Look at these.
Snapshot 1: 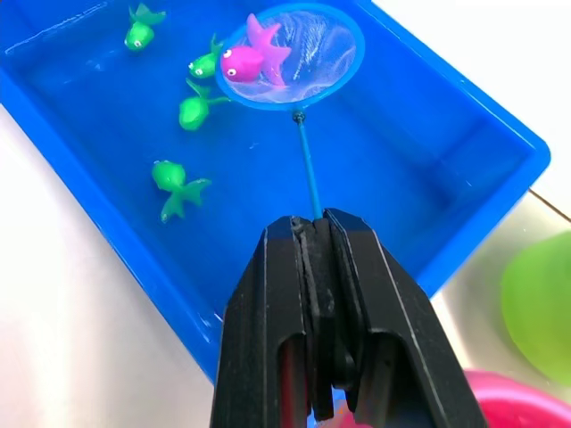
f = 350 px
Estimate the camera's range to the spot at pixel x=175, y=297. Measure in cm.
12.9

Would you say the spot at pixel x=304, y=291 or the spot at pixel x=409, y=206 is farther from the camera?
spot at pixel x=409, y=206

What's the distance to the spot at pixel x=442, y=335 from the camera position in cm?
5.8

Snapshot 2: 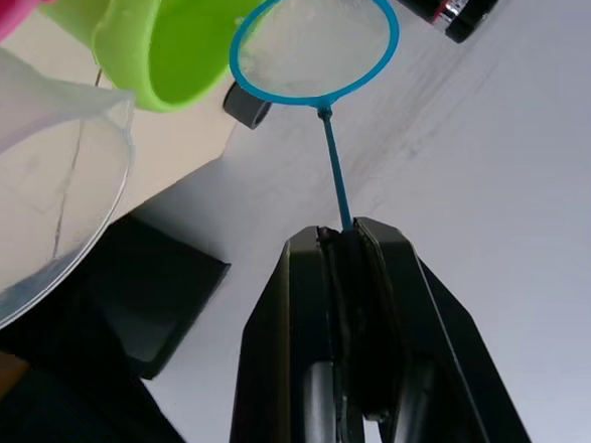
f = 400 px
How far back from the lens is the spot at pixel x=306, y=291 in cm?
6.4

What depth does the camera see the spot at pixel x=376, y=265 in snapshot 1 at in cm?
6.6

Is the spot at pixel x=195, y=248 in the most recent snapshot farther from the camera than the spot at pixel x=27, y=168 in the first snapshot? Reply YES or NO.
YES

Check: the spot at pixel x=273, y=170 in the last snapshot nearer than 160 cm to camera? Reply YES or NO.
YES

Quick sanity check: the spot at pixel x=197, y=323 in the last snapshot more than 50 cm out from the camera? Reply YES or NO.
YES

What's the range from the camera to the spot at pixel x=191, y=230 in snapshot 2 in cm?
86.2

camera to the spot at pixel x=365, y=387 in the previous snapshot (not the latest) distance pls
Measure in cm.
6.1

